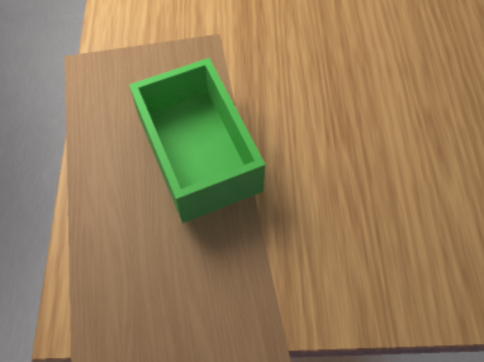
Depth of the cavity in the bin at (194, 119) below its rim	6 cm
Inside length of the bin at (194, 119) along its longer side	14 cm
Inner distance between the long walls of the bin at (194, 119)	8 cm
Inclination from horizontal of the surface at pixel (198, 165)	0°
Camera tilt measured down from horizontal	62°
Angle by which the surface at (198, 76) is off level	90°
